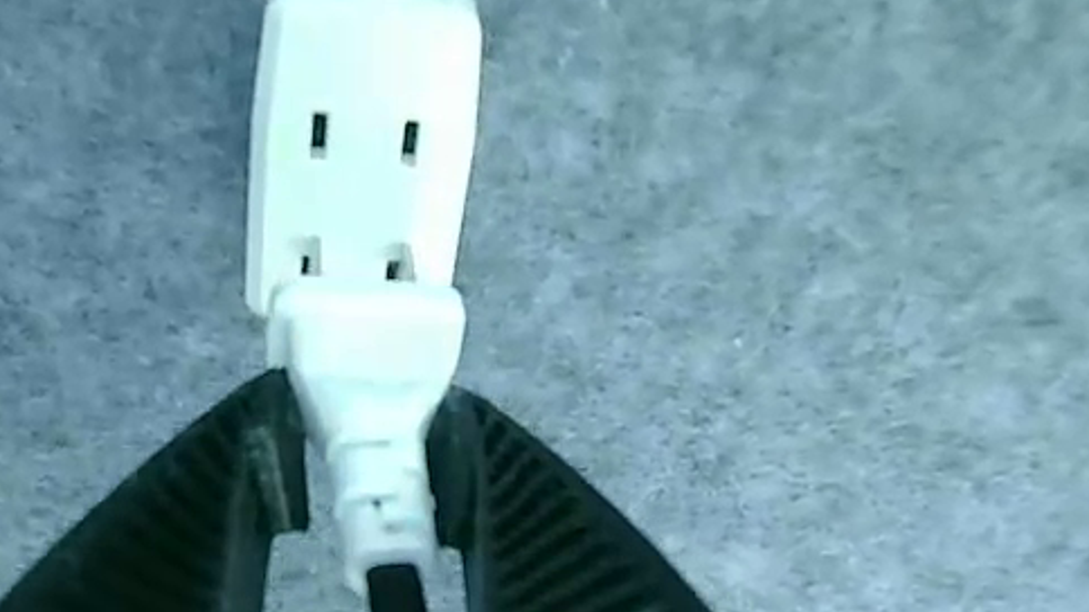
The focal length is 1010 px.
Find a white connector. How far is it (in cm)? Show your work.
Pixel: (370, 61)
Opposite edges: (249, 245), (456, 258)
Size in pixels = sqrt((456 - 249)**2 + (258 - 245)**2) = 207 px
Actual size ~ 2.7 cm
Distance from the camera = focal length * actual size / size in pixels = 1010 * 2.7 / 207 = 13.2 cm
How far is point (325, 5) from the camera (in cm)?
12.5
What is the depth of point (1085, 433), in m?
0.182
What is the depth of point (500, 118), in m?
0.149
